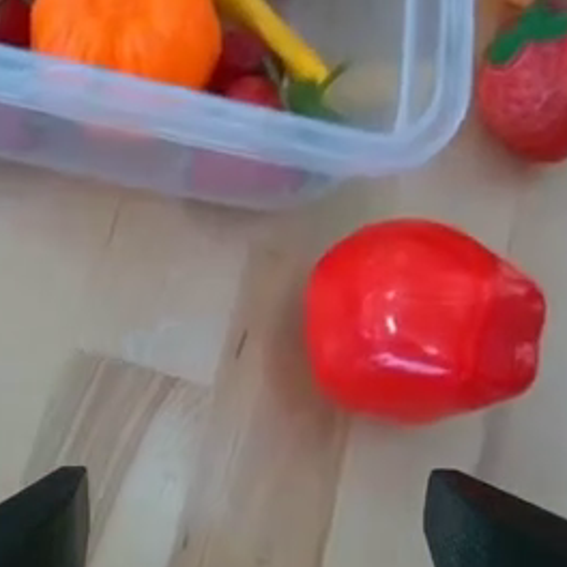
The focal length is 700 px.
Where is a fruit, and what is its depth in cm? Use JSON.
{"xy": [422, 306], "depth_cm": 17.1}
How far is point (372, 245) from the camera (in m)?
0.182
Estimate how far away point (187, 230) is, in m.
0.214
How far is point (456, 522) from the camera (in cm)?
9.7
